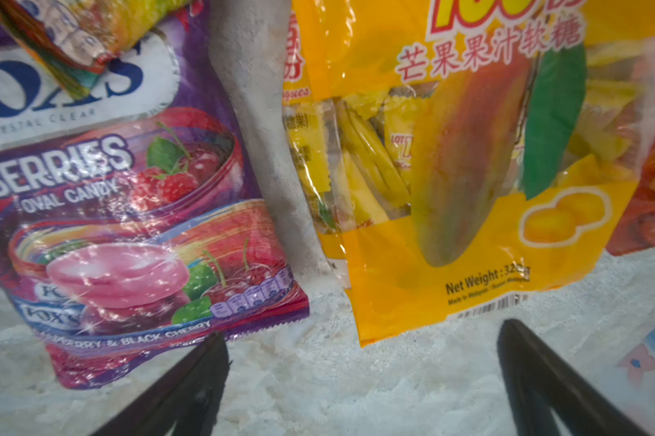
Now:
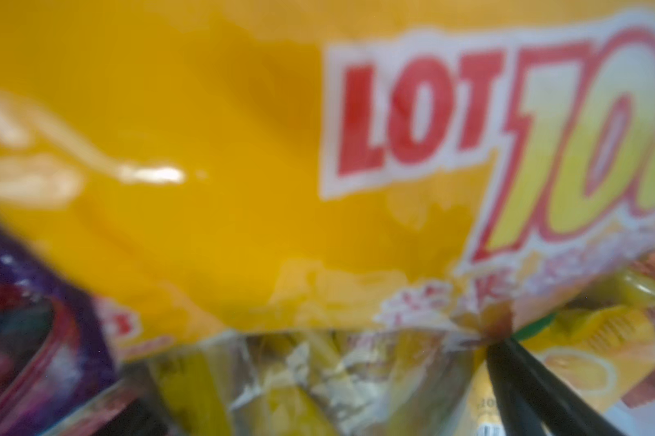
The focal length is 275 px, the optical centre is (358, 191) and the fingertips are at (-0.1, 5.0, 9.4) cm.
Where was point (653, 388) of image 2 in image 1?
[636, 242]
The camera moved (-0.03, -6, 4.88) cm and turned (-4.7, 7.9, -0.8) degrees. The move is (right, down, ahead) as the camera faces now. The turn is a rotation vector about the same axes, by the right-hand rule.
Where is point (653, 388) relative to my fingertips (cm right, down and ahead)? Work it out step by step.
In image 1: (636, 242)
Lens distortion: small
With the camera's turn undone = (636, 242) rotated by (4.7, -7.9, 0.8) degrees = (565, 218)
Parallax in y = 218 - 388 = -170 px
Pixels from centre = 218 - 191 = 27 px
Depth = (focal length * move down - pixels from centre * move ahead) / parallax = (275 * (-6) - 27 * 4.88) / (-170) = (-1650 - 131.76) / (-170) = -1781.76 / (-170) = 10.5 cm
Right of the camera ~ 11.4 cm
Down from the camera ~ 7.1 cm
Offset = (right, down, depth) - fingertips = (11.4, 7.1, 10.5) - (-0.1, 5.0, 9.4) = (11.5, 2.1, 1.1) cm
Between the fingers? no
